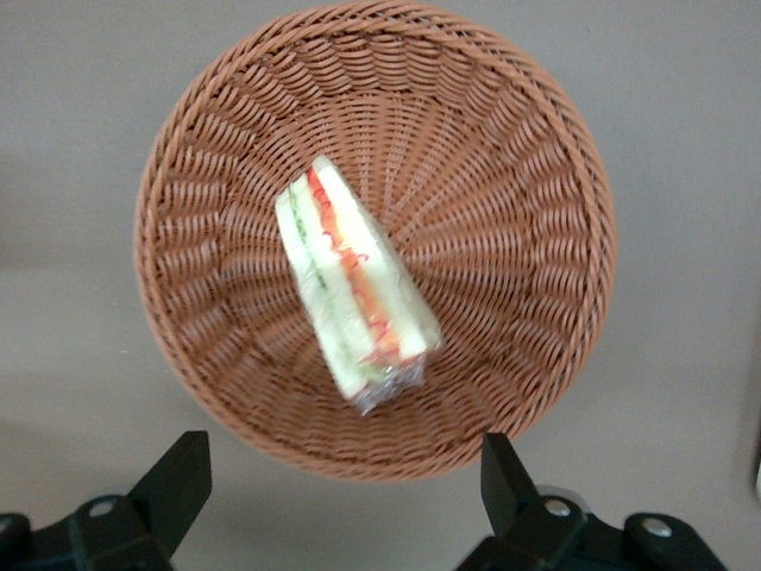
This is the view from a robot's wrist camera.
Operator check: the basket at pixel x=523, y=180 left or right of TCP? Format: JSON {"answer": "right"}
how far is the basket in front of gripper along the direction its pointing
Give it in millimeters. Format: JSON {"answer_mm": 159}
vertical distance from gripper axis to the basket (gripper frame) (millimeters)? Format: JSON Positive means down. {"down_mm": -101}
